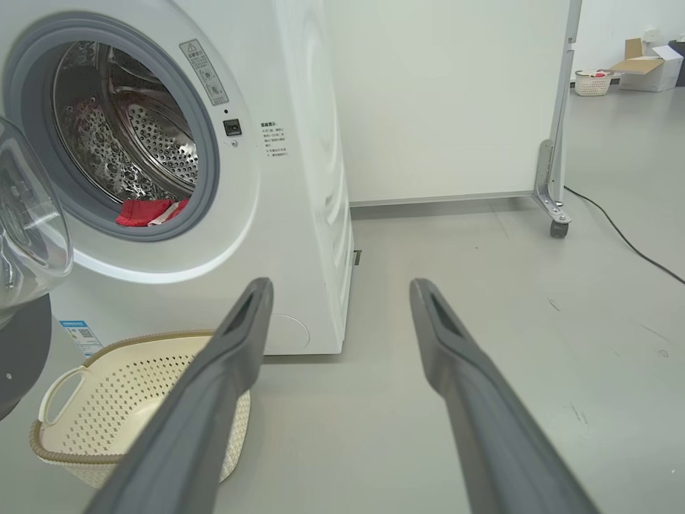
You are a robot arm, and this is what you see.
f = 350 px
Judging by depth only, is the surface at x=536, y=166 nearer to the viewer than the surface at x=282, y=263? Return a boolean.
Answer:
false
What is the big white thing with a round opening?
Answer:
It is a front-loading washing machine.
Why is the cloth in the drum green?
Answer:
It isn't green; it's red.
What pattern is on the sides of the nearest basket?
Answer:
Rows of small holes
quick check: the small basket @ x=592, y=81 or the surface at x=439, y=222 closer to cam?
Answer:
surface at x=439, y=222
